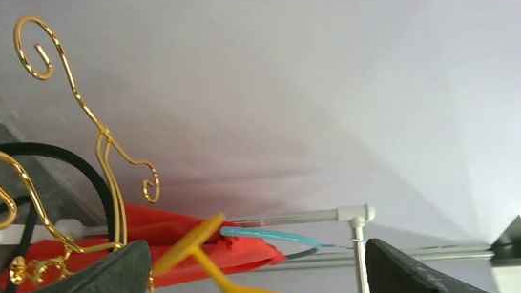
Centering the tool tip on the red cloth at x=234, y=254 calls for a sideways translation of thirty-one millimetres left.
Only counting the approach direction, the red cloth is forward of the fingertip plane by one hundred seventy-four millimetres.
